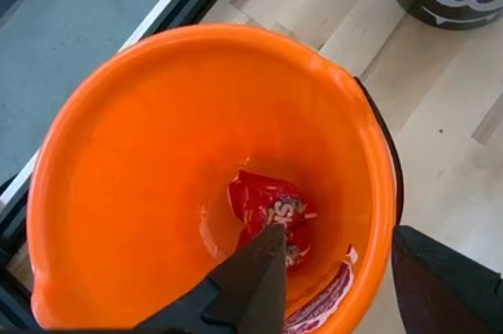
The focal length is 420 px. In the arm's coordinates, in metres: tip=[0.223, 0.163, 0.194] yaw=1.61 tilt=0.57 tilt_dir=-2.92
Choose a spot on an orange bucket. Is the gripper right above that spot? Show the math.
Orange bucket: pixel (117, 127)
Where the gripper would land: (347, 249)
Error right in the image ≈ -0.120 m
Error up in the image ≈ 0.065 m
Image right, in the arm's axes = (cos(yaw), sin(yaw)) = (cos(1.61), sin(1.61)) = (-0.039, 0.999)
Image up, in the arm's axes = (-sin(yaw), cos(yaw)) = (-0.999, -0.039)
Move = error right · image right + error up · image up = -0.120 · (-0.039, 0.999) + 0.065 · (-0.999, -0.039) = (-0.060, -0.122) m
New position = tip + move = (0.223, 0.163) + (-0.060, -0.122) = (0.163, 0.041) m
Distance to move = √((-0.060)² + (-0.122)²) = 0.136 m
Lined up (within 0.02 m)? 0.136 ≥ 0.02, so no
